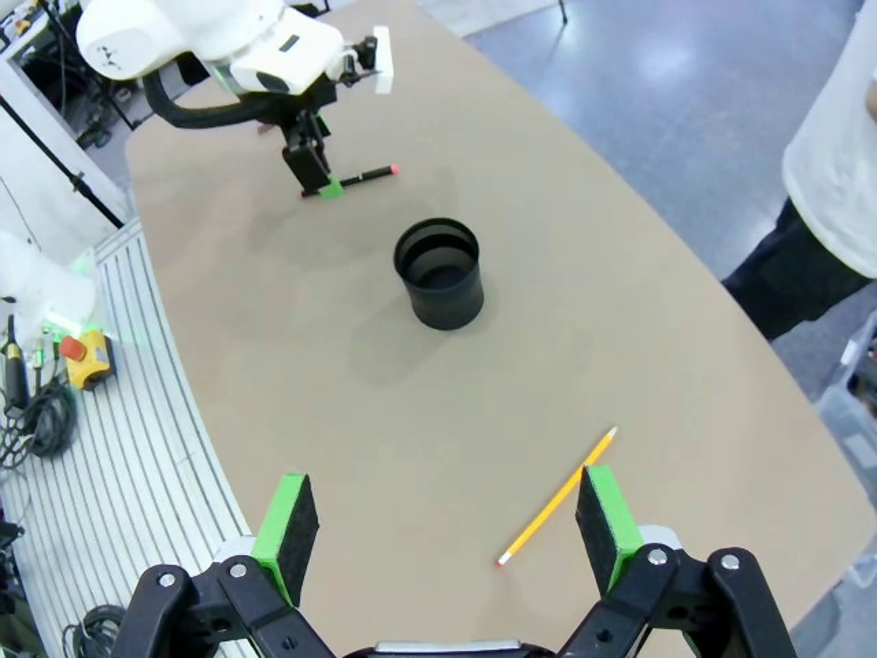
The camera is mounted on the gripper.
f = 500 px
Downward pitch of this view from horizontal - 67 degrees
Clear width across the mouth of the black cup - 7cm
